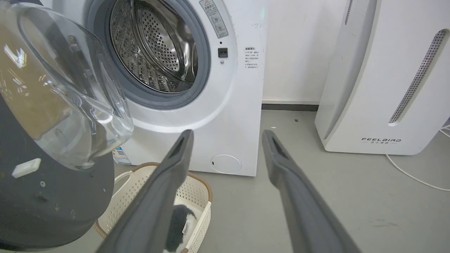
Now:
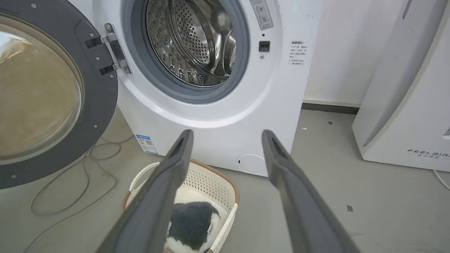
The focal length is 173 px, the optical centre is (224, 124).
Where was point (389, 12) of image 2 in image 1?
[336, 19]
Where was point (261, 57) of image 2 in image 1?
[221, 62]
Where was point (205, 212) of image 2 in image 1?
[180, 214]
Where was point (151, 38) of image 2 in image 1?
[117, 48]
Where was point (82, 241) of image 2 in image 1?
out of view
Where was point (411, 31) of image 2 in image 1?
[351, 34]
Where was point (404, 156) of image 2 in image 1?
[360, 145]
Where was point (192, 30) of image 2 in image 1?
[160, 39]
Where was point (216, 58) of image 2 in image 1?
[186, 65]
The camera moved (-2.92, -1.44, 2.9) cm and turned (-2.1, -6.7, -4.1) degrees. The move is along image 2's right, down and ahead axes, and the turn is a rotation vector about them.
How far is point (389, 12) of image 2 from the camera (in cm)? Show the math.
Same point in image 1: (336, 19)
Lens distortion: too large to triangulate
Depth by eye ≈ 61.7 cm
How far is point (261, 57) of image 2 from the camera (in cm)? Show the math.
Same point in image 1: (221, 62)
Lens distortion: small
With the camera's turn undone = (221, 62) rotated by (2.1, 6.7, 4.1) degrees = (246, 55)
Parallax in x = 246 − 261 = -15 px
Pixels from centre = 246 − 224 = 22 px
Depth = (focal length × move right − pixels from centre × move ahead) ÷ parallax = (173 × (-2.92) − 22 × 2.9) ÷ (-15) = (-505.16 − 63.8) ÷ (-15) = -568.96 ÷ (-15) = 37.9 cm
